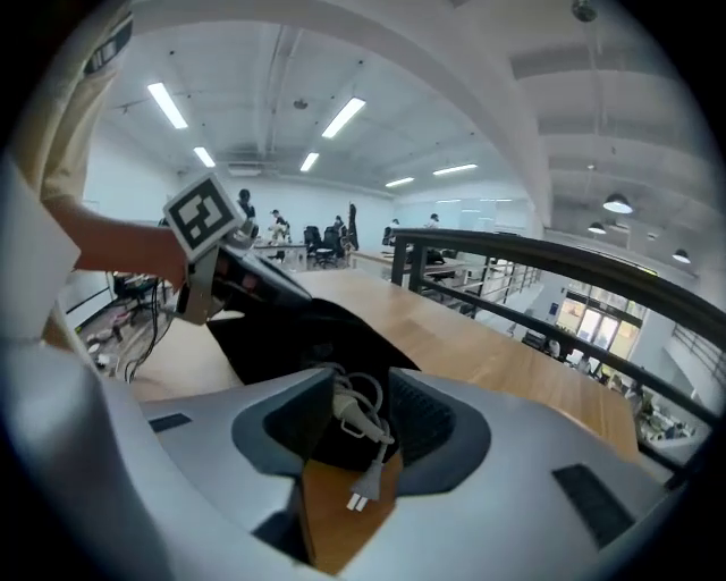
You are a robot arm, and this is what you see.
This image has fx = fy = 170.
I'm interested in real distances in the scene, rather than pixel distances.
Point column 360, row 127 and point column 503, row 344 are 16.1 feet apart.
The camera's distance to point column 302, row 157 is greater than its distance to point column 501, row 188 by 4.0 feet.
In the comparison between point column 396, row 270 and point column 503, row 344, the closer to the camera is point column 503, row 344.
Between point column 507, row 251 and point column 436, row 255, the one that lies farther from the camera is point column 436, row 255.
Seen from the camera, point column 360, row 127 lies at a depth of 10.6 feet.
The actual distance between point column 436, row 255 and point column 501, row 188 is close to 14.1 feet.
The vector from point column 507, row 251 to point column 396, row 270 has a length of 1.8 feet.
